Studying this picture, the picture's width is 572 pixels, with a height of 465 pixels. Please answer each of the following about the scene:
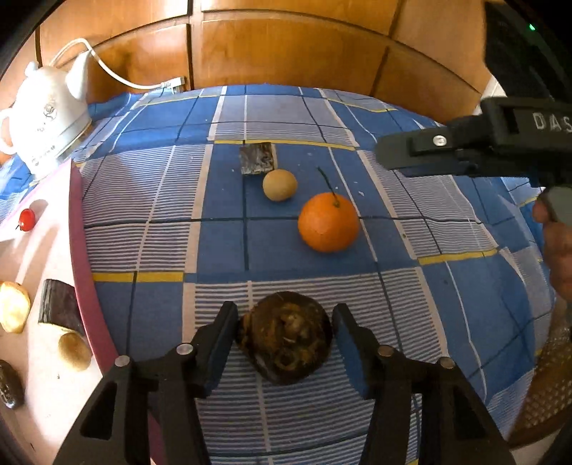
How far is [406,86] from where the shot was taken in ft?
1.160

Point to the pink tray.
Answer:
(77, 229)

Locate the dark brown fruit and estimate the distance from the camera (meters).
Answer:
(285,342), 0.093 meters

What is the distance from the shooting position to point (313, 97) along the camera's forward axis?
0.309 metres

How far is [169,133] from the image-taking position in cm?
21.3

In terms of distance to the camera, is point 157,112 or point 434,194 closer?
point 434,194

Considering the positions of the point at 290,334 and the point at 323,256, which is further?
the point at 323,256

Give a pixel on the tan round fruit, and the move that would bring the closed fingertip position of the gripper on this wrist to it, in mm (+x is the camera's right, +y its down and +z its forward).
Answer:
[280,185], offset (-3, -84, 32)

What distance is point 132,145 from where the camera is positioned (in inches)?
7.66

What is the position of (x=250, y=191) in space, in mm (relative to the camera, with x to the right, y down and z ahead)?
(-29, -49, 178)

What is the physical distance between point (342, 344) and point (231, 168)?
172mm

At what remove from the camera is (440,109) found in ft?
1.306

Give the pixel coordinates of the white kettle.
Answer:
[45, 118]

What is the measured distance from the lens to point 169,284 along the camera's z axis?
0.126m

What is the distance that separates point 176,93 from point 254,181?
30.5cm

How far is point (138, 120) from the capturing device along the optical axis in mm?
228

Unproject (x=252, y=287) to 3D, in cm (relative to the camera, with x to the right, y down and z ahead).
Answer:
(-1.9, 2.4, 13.4)

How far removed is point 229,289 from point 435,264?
0.172m

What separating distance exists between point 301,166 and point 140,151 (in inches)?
7.16

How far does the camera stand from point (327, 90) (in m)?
0.339

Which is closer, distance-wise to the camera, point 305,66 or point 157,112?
point 157,112
